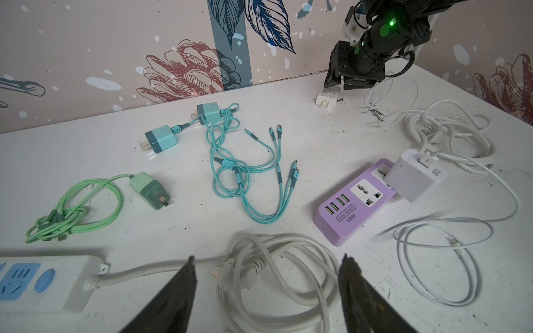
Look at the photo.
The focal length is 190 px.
range to the white adapter located at (x=415, y=178) from gripper tips ... 0.243m
gripper tip distance to the white power strip located at (x=43, y=282) ... 0.276m
end effector approach distance the purple power strip located at (x=357, y=201) ... 0.147m
the purple power strip located at (x=357, y=201) left or right of hand ... right
